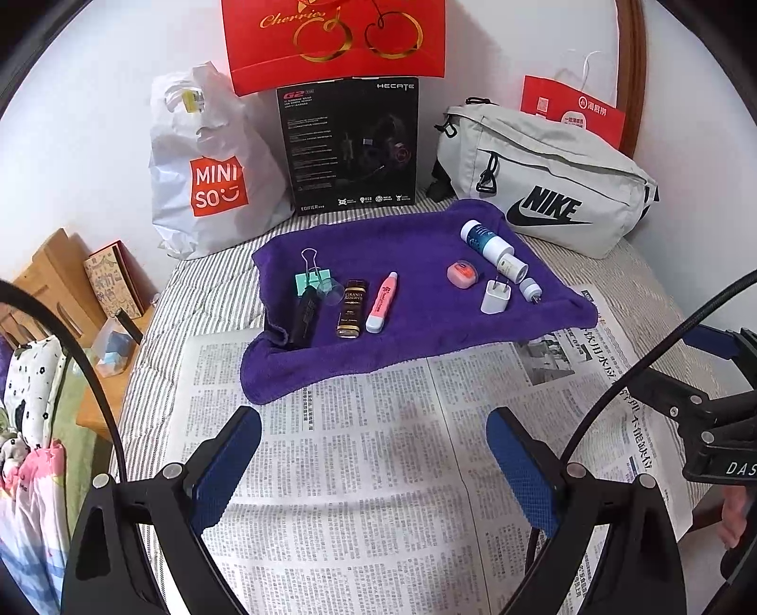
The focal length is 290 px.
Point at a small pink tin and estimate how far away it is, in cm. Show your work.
Position in the image: (462, 275)
Edges: (454, 262), (470, 287)
Apparent size = sqrt((470 - 454)**2 + (287 - 262)**2) = 30 px
Real size ~ 3.5 cm
Depth = focal length * real size / apparent size = 290 * 3.5 / 30 = 33.8 cm
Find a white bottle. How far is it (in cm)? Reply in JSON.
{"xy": [492, 249], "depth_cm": 34.0}
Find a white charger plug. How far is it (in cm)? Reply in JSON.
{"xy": [496, 297], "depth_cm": 28.6}
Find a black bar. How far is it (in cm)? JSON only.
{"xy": [305, 320], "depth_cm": 29.1}
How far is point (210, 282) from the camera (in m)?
0.375
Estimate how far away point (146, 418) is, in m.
0.238
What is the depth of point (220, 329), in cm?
31.7
